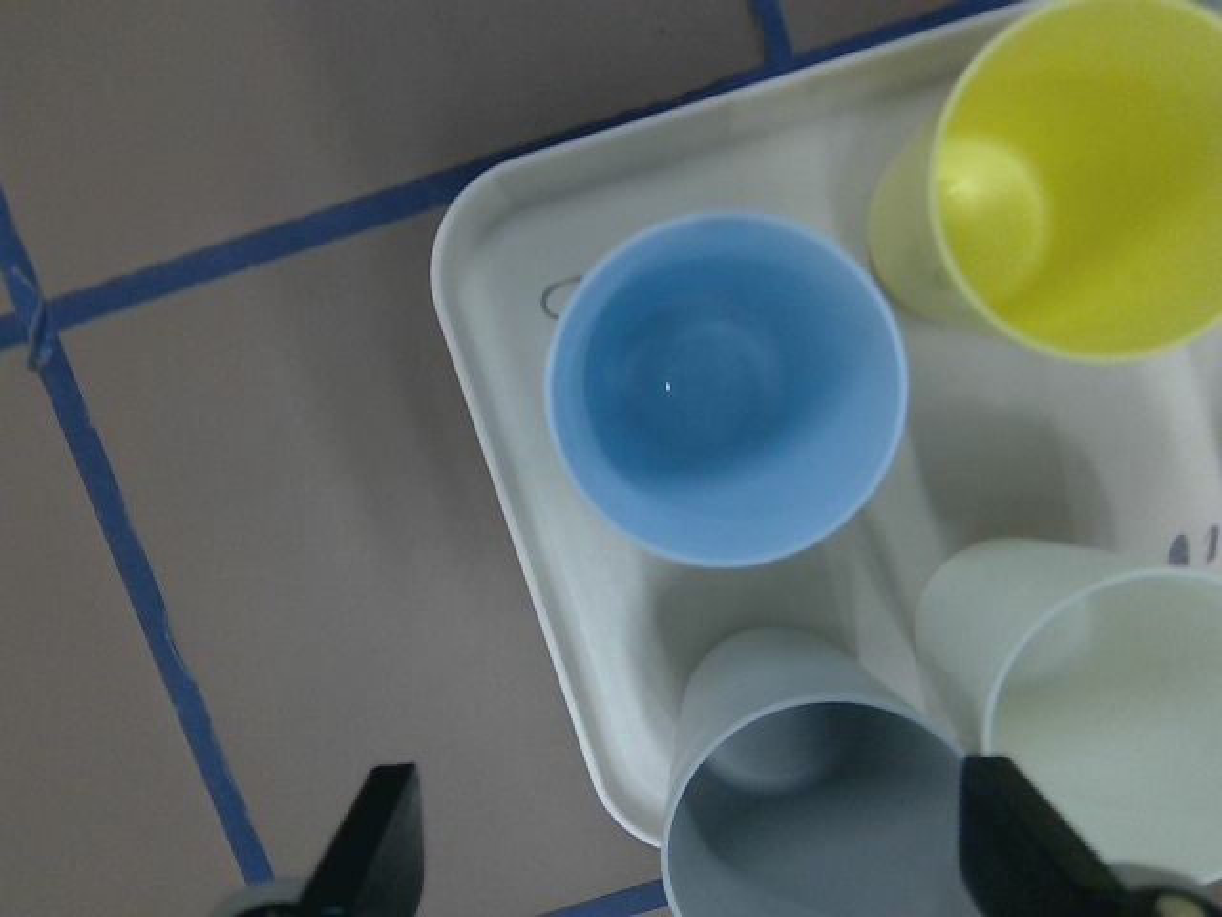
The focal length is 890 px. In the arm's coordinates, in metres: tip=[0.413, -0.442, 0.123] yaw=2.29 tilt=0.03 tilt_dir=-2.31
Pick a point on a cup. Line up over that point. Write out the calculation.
Cup: pixel (1045, 218)
Spot straight below the gripper: (660, 617)
Gap right in the image ≈ 0.109 m
Gap up in the image ≈ 0.116 m
Image right, in the arm's axes = (cos(yaw), sin(yaw)) = (cos(2.29), sin(2.29)) = (-0.659, 0.752)
Image up, in the arm's axes = (-sin(yaw), cos(yaw)) = (-0.752, -0.659)
Move = gap right × image right + gap up × image up = 0.109 × (-0.659, 0.752) + 0.116 × (-0.752, -0.659) = (-0.159, 0.006) m
Target = tip + move = (0.413, -0.442) + (-0.159, 0.006) = (0.254, -0.436) m
Length of the move = √((-0.159)² + 0.006²) = 0.159 m
Lined up already (within 0.02 m)? 0.159 ≥ 0.02, so no
